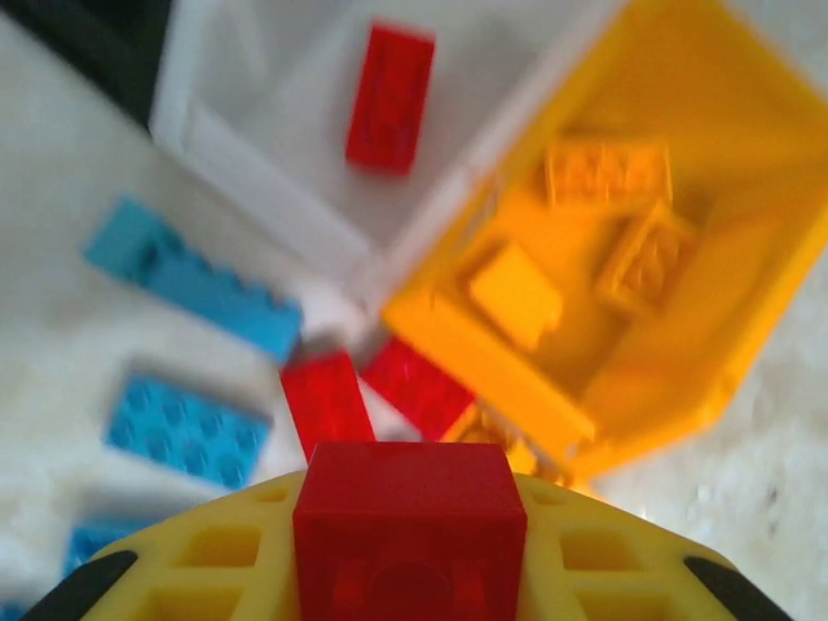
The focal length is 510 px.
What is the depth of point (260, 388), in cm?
23.9
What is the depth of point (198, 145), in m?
0.206
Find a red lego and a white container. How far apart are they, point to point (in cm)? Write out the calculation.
Red lego: pixel (409, 531), depth ≈ 6.3 cm
White container: pixel (260, 76), depth ≈ 23.4 cm
Offset in the image plane ≈ 15.3 cm
Depth offset = 23.4 - 6.3 = 17.1 cm
Straight-line distance = sqrt(offset in the image plane^2 + depth offset^2) = sqrt(15.3^2 + 17.1^2) = 22.9 cm
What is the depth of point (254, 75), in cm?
22.9
